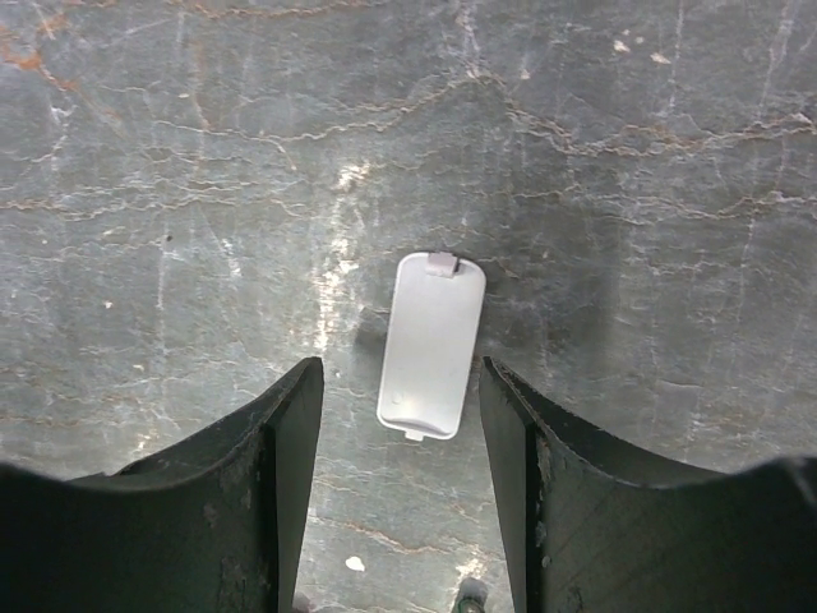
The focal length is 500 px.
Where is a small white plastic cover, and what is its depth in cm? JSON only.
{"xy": [438, 286], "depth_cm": 15.5}
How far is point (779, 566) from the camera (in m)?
0.04
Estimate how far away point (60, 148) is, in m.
0.18
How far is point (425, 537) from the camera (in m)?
0.18
